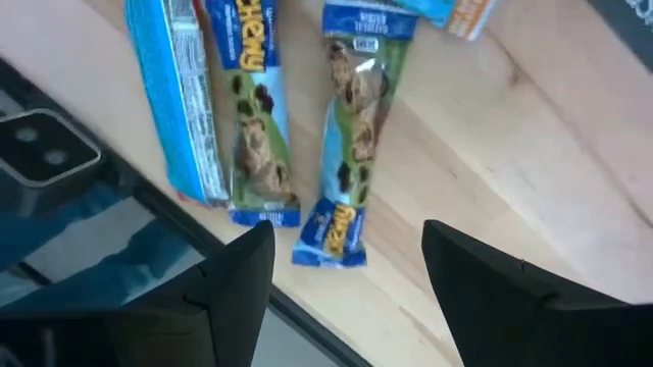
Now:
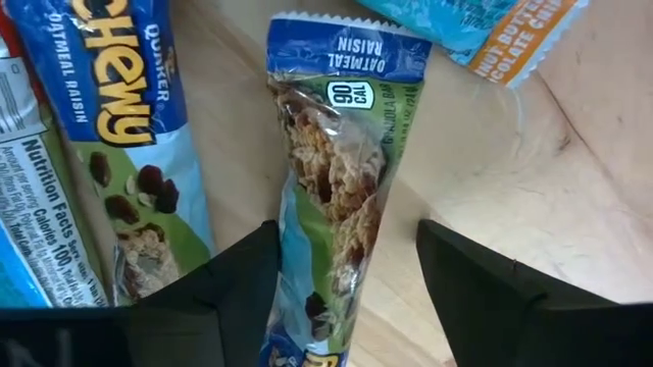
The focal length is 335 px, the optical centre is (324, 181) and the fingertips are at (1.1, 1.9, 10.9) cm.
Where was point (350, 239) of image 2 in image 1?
[363, 125]
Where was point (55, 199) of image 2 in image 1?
[207, 109]
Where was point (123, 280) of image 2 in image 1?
[239, 156]
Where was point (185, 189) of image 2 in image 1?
[277, 104]
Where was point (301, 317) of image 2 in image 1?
[334, 180]
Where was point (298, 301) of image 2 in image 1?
[333, 170]
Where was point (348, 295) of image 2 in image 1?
[362, 163]
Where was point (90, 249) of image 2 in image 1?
[219, 144]
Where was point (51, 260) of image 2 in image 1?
[202, 145]
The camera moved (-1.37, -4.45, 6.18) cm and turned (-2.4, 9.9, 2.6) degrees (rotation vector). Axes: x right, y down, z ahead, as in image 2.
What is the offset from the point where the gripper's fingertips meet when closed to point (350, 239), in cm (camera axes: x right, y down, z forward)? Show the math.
Same point in image 1: (363, 125)
Lens distortion: small
Corrected for the turn = (363, 125) rotated by (2.4, -9.9, -2.6) degrees = (302, 110)
Shift in y = 110 - 239 = -129 px
Pixels from centre = 110 - 181 = -71 px
Depth = (focal length * move down - pixels from centre * move ahead) / shift = (335 * (-4.45) - (-71) * 6.18) / (-129) = (-1490.75 - (-438.78)) / (-129) = -1051.97 / (-129) = 8.2 cm
Right of the camera = (x - centre x) * depth / focal length = (350 - 324) * 8.2 / 335 = 0.6 cm
Down from the camera = (y - centre y) * depth / focal length = (239 - 181) * 8.2 / 335 = 1.4 cm
From the fingertips = (right, down, depth) - fingertips = (0.6, 1.4, 8.2) - (1.1, 1.9, 10.9) = (-0.5, -0.5, -2.7) cm
Would closing now pinch that exact spot? maybe
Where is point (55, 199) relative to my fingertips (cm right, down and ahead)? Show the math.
Same point in image 1: (207, 109)
Lens distortion: small
Corrected for the turn = (207, 109) rotated by (2.4, -9.9, -2.6) degrees = (132, 95)
Shift in y = 95 - 199 = -104 px
Pixels from centre = 95 - 181 = -86 px
Depth = (focal length * move down - pixels from centre * move ahead) / shift = (335 * (-4.45) - (-86) * 6.18) / (-104) = (-1490.75 - (-531.48)) / (-104) = -959.27 / (-104) = 9.2 cm
Right of the camera = (x - centre x) * depth / focal length = (55 - 324) * 9.2 / 335 = -7.4 cm
Down from the camera = (y - centre y) * depth / focal length = (199 - 181) * 9.2 / 335 = 0.5 cm
From the fingertips = (right, down, depth) - fingertips = (-7.4, 0.5, 9.2) - (1.1, 1.9, 10.9) = (-8.5, -1.4, -1.7) cm
Would closing now pinch that exact spot? no
